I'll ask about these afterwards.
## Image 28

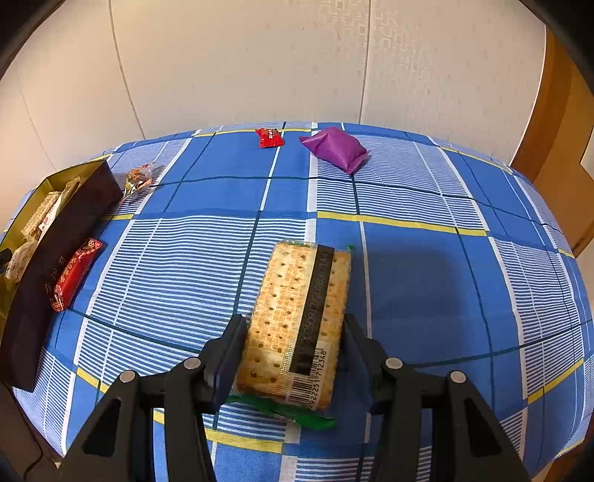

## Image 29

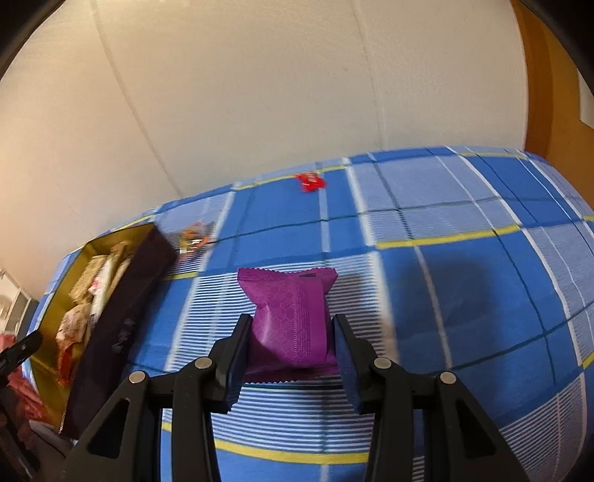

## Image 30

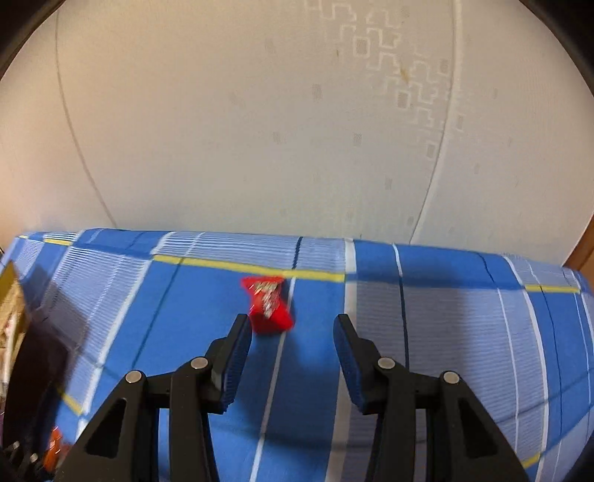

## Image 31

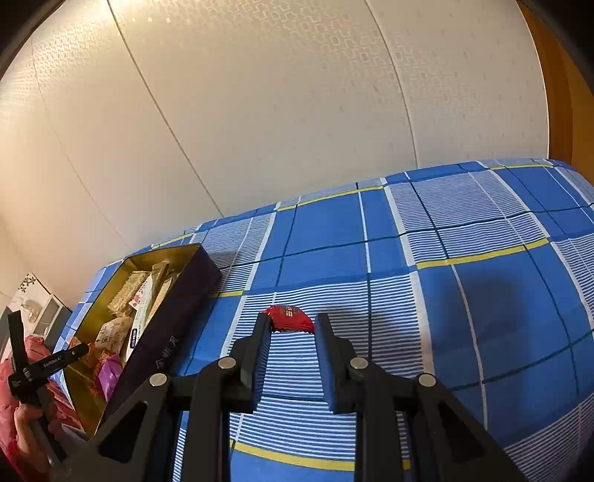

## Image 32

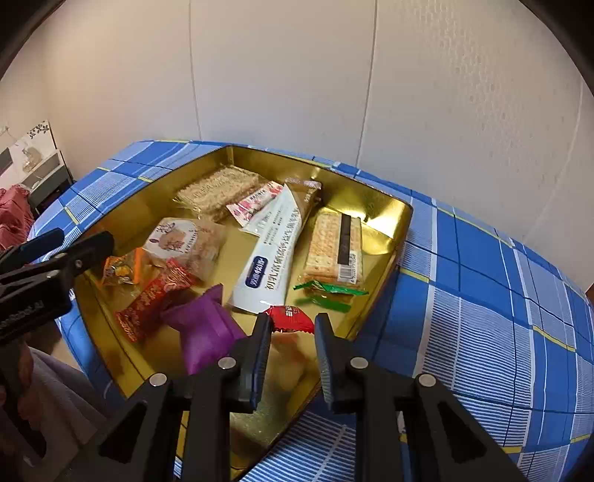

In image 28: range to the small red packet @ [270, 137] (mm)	236
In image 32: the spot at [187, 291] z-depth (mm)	195
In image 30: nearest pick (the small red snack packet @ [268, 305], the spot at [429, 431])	spot at [429, 431]
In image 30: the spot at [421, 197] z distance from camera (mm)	177
